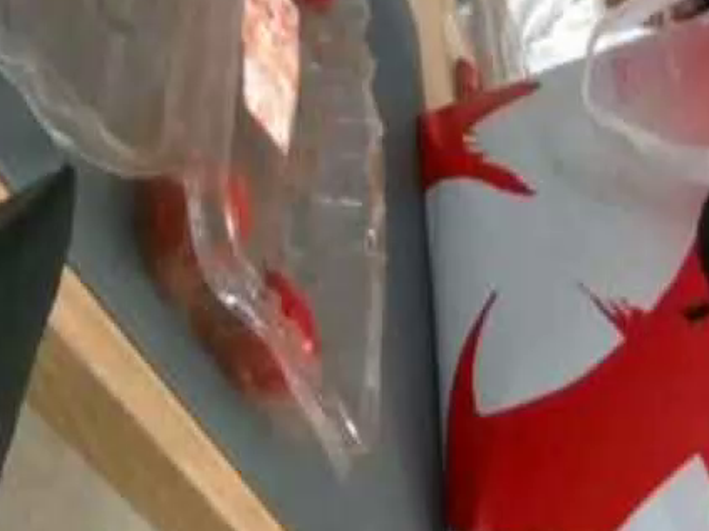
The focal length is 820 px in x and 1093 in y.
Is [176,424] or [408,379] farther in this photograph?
[408,379]

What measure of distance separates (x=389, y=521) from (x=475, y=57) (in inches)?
21.88

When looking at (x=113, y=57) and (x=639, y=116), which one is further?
(x=639, y=116)

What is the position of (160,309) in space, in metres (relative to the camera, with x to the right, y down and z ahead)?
(-0.048, 0.008, 0.201)

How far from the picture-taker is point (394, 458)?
35.9 cm

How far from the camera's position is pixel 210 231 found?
0.179m

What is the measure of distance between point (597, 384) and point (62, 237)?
0.303m

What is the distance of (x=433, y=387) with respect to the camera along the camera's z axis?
0.449 m

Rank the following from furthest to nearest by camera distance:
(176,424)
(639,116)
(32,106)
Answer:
1. (639,116)
2. (176,424)
3. (32,106)

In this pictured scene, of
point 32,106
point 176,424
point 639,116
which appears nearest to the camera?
point 32,106

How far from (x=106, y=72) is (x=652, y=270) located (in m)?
0.275

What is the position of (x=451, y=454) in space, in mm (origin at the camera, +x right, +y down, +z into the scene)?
(49, 72, 420)

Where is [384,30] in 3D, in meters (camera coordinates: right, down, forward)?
(0.019, -0.111, 0.512)

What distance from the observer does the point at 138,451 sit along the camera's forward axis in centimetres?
19.7

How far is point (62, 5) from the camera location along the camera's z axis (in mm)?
180

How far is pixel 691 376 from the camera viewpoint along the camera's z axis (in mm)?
354

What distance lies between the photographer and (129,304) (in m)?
0.189

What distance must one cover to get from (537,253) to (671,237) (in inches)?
2.72

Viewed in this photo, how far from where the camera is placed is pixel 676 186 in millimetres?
376

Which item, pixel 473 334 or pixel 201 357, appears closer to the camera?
pixel 201 357

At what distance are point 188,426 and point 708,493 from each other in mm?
231

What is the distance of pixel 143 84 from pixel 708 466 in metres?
0.259

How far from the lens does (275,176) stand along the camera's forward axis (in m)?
0.253
